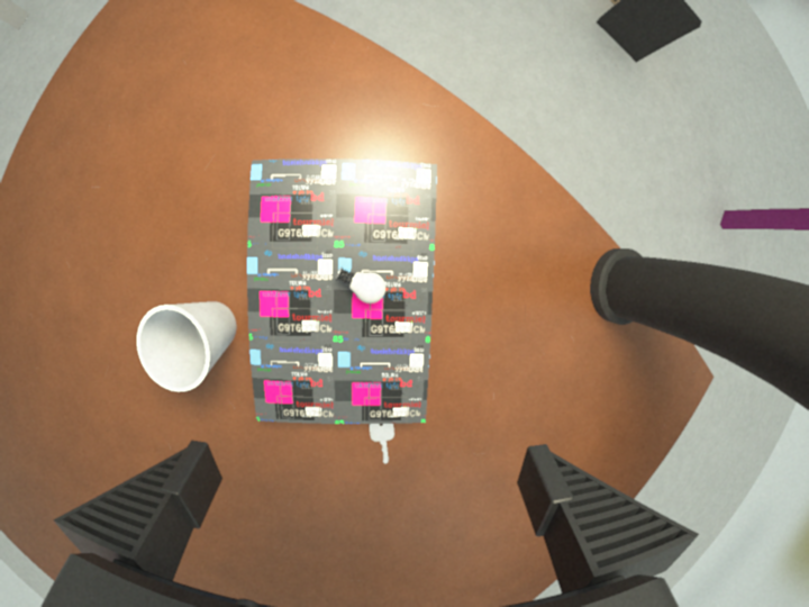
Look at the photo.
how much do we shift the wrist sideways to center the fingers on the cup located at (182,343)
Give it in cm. left by 18.8
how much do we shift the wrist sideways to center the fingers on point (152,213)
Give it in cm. left by 24.1
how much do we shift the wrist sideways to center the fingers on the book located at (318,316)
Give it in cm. left by 5.7
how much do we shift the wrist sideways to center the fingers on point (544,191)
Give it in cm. right by 17.0
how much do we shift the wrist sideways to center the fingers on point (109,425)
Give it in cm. left by 35.1
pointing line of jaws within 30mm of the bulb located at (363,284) Yes.
